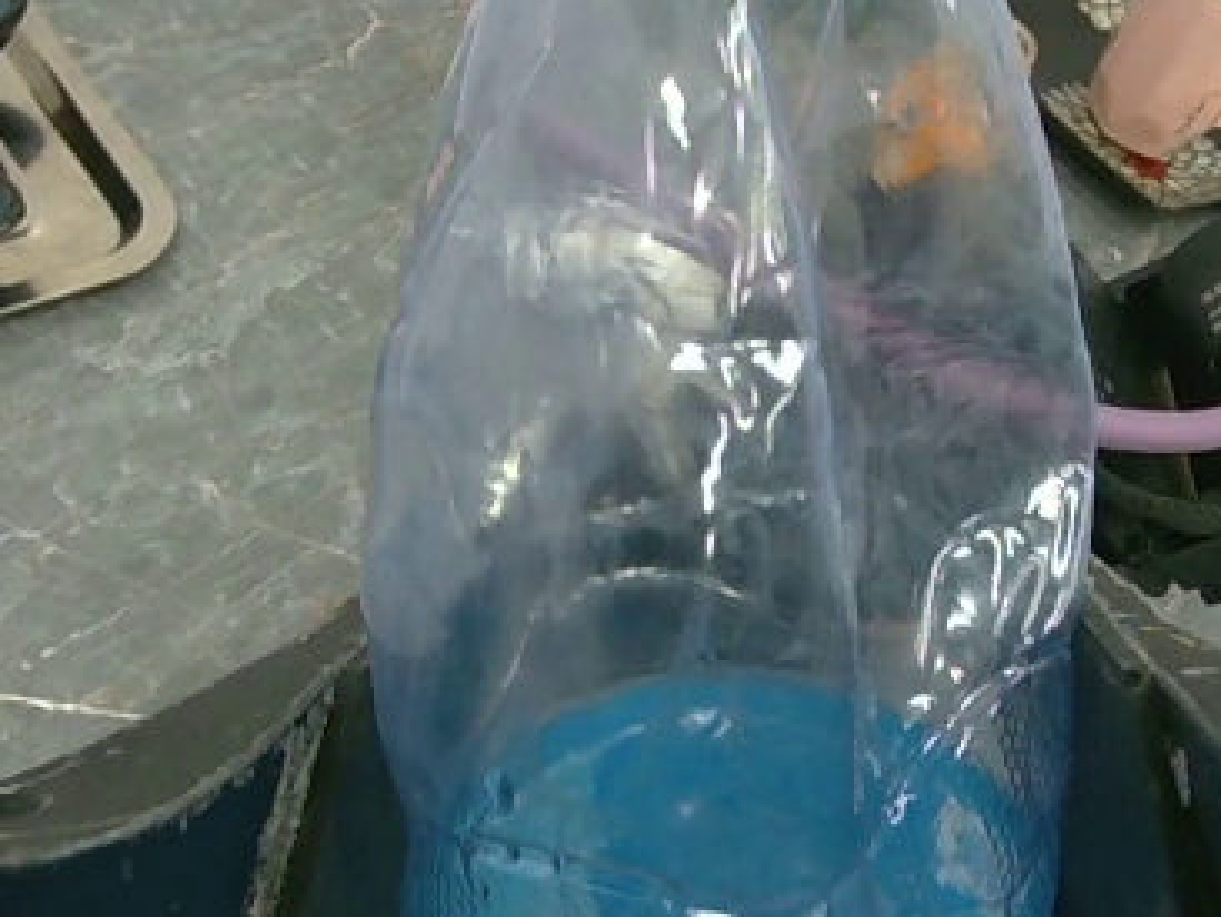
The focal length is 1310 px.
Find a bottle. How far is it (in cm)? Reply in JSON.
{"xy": [728, 551], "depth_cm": 8.5}
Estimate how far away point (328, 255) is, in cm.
54.2
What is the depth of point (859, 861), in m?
0.087
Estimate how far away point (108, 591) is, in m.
0.427
